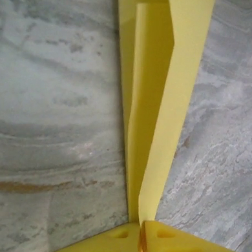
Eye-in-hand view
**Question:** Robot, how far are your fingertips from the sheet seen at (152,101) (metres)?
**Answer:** About 0.050 metres.

